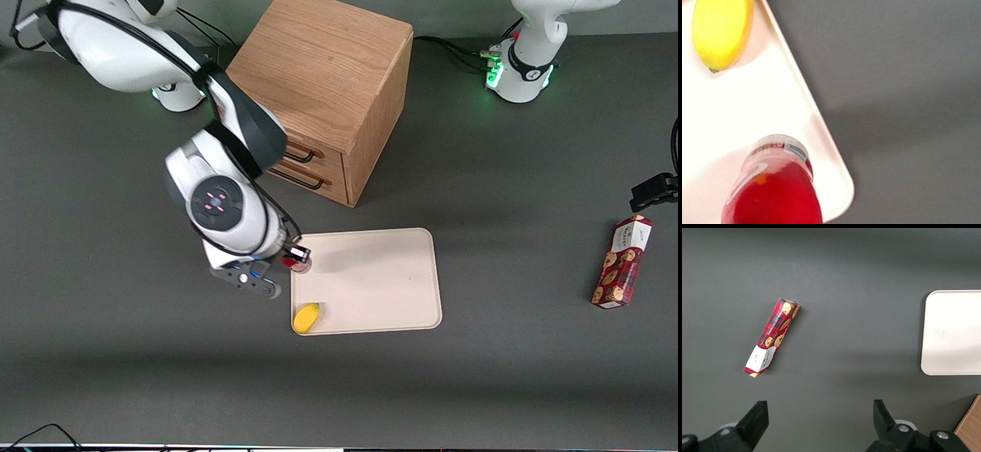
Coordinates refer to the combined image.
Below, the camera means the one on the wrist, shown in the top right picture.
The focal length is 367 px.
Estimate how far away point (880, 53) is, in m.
0.343
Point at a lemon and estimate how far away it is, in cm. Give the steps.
Location: (722, 21)
Edges: (693, 16), (752, 27)
Span in the image = √((752 − 693)² + (27 − 16)²) = 60 px
True span ≈ 4.8 cm
Depth = focal length × true span / span in the image = 367 × 4.8 / 60 = 29.4 cm
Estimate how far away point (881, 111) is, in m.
0.358
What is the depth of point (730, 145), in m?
0.365
